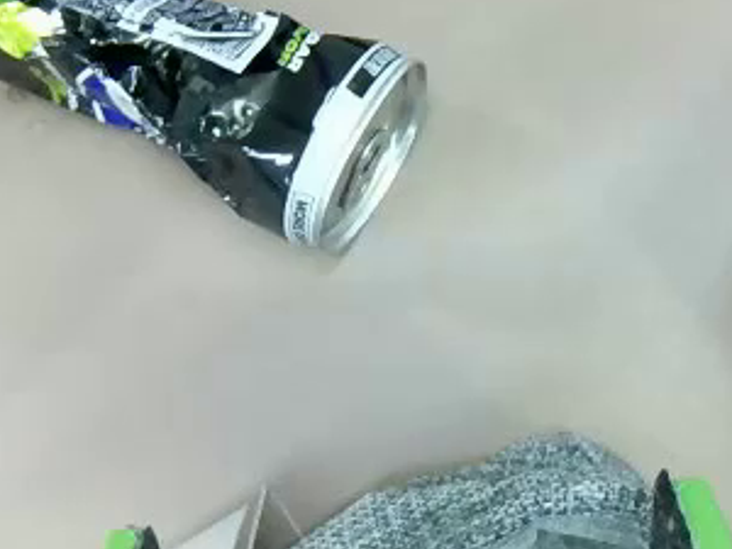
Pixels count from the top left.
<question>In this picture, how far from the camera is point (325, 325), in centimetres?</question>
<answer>around 24.6 cm</answer>
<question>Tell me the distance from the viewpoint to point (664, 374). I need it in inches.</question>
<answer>around 9.1 in</answer>
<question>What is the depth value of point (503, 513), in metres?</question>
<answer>around 0.162 m</answer>
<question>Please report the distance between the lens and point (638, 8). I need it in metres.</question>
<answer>around 0.242 m</answer>
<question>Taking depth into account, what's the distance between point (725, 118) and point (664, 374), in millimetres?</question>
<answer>around 75 mm</answer>
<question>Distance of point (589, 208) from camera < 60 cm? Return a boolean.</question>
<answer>true</answer>
